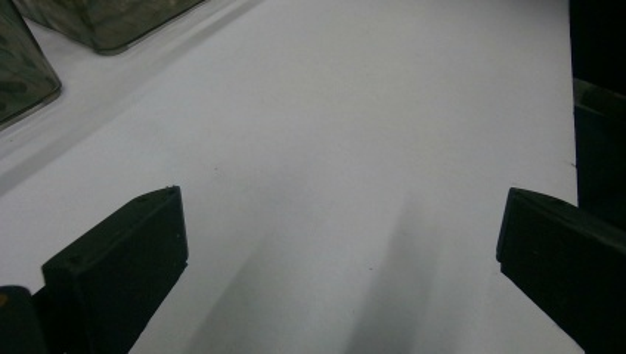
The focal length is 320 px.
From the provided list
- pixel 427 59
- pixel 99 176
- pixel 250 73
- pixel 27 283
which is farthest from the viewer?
pixel 427 59

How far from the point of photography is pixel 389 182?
15.6cm

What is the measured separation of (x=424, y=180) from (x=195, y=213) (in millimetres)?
109

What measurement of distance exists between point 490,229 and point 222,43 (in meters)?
0.188

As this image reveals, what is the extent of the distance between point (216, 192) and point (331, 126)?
2.79 inches

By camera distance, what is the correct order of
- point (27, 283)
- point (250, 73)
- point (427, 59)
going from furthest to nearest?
point (427, 59) > point (250, 73) > point (27, 283)

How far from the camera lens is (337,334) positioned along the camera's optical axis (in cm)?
11.4

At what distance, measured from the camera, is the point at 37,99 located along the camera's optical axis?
0.154 m

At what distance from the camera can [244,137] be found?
162mm

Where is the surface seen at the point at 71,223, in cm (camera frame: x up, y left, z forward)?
(-1.8, 9.5, 12.5)

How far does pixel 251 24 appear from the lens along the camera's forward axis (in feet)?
0.733

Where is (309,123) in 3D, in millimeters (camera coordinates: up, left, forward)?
(29, 2, 173)

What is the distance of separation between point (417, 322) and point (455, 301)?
0.063 ft

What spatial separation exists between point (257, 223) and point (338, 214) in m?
0.036

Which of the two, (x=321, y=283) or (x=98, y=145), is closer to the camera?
(x=321, y=283)

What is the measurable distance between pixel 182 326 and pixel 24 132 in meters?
0.121

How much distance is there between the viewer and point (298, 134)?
0.550 feet

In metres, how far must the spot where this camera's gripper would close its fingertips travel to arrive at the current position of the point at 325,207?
0.031

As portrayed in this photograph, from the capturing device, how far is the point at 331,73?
202 mm

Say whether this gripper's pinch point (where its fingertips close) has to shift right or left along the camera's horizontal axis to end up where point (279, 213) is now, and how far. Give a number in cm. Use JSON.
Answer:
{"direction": "left", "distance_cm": 2.4}

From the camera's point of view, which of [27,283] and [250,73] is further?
[250,73]

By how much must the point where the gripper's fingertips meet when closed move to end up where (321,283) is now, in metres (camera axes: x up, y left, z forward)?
(-0.034, 0.006, 0.010)

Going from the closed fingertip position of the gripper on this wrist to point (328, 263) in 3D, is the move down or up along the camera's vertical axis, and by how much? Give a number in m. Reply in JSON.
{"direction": "down", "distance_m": 0.027}

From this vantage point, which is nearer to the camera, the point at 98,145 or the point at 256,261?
the point at 256,261

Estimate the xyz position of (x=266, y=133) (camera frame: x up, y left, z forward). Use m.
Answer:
(0.022, 0.024, 0.165)

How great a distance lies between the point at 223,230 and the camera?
0.131 m

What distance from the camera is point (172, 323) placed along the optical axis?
10.9 cm
